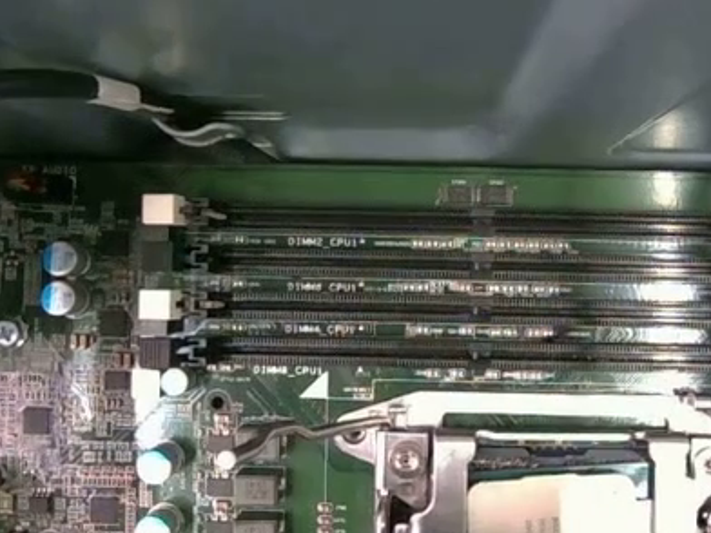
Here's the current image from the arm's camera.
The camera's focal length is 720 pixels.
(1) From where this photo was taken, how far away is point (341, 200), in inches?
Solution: 6.8
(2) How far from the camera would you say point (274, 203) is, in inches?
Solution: 6.8
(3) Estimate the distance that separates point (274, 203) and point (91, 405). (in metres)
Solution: 0.065
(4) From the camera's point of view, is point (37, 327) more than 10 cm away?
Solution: yep
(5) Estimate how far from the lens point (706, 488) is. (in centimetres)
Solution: 15.9
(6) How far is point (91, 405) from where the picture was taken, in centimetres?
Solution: 17.3
